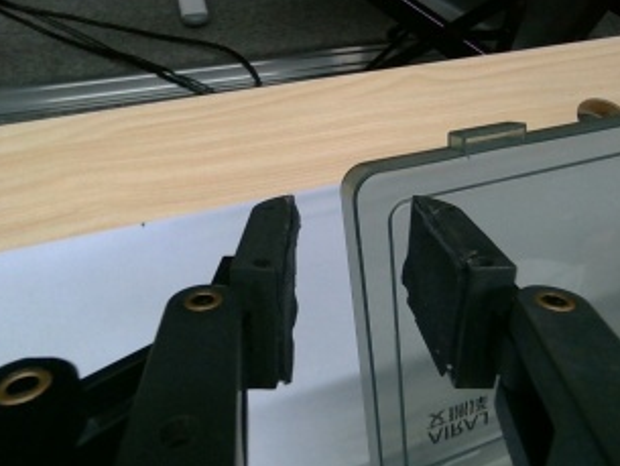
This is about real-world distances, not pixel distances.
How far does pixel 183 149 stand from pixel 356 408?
18.7cm

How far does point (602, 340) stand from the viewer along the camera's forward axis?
65mm

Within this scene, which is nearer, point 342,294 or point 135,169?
point 342,294

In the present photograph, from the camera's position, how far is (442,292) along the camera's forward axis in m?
0.09

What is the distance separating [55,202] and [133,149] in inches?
2.15

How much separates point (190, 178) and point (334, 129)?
0.10m

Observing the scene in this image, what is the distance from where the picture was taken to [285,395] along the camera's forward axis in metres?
0.21

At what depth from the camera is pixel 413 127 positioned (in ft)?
1.03

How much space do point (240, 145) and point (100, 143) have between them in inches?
3.43

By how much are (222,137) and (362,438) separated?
19.9 cm

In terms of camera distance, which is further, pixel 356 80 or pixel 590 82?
pixel 590 82

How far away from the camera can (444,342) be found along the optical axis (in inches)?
3.51

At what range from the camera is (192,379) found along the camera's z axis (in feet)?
0.19

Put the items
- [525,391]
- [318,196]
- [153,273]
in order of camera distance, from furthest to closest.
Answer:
1. [318,196]
2. [153,273]
3. [525,391]

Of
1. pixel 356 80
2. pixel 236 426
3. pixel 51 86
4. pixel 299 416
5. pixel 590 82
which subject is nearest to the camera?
pixel 236 426

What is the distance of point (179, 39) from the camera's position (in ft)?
3.84

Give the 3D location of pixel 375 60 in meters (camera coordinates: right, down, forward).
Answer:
(0.179, -0.475, 1.207)

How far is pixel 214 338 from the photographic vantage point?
6.6 centimetres

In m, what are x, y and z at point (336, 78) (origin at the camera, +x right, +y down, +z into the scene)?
(0.020, -0.115, 0.327)

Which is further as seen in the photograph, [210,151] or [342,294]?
[210,151]

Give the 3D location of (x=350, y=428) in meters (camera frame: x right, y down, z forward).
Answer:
(0.019, 0.091, 0.205)

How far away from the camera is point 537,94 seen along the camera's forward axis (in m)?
0.34

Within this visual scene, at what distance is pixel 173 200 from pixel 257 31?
3.585 ft
